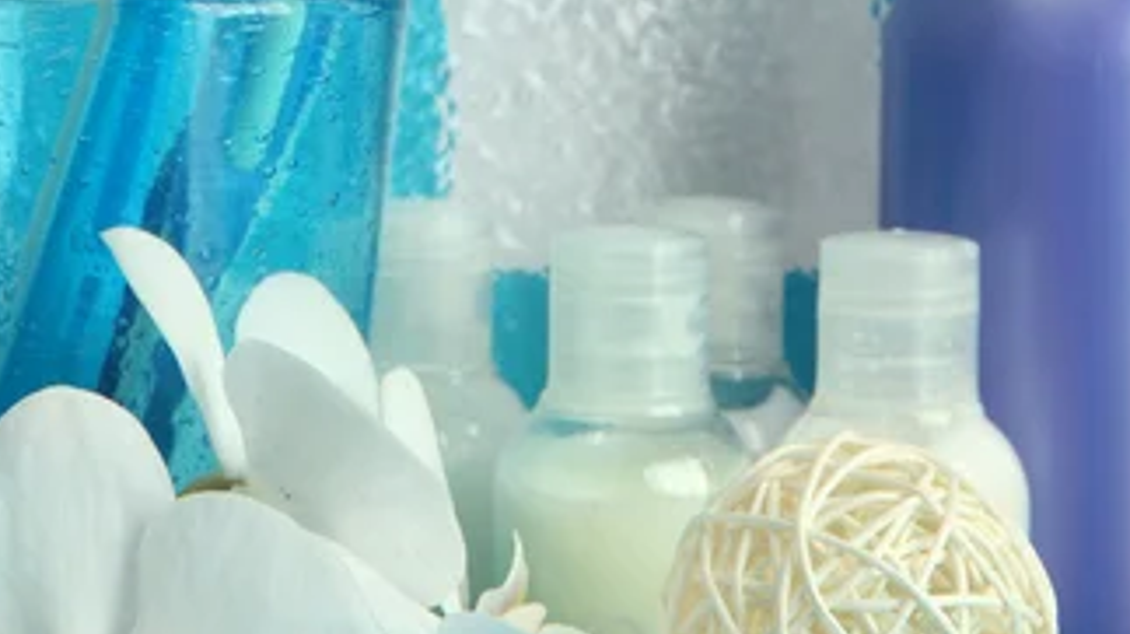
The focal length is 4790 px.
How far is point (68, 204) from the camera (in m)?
0.649
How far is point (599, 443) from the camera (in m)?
0.677
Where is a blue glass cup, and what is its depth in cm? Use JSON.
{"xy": [43, 180], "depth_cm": 65.6}
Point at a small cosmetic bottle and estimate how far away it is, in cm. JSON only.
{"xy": [617, 443], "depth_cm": 67.5}
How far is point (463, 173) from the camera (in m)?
0.770
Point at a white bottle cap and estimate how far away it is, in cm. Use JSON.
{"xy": [627, 324], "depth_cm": 67.0}
